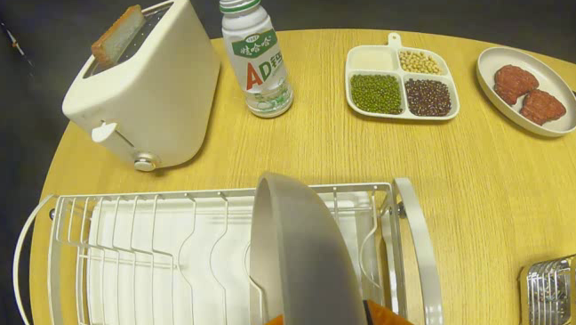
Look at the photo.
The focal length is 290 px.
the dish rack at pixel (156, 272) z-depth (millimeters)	292
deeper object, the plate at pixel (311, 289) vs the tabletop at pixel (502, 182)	tabletop
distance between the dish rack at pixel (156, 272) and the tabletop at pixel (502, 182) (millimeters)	437
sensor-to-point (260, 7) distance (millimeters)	243
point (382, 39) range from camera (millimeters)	454
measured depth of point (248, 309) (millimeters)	254
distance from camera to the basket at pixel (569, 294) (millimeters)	140
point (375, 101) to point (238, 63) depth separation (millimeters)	72
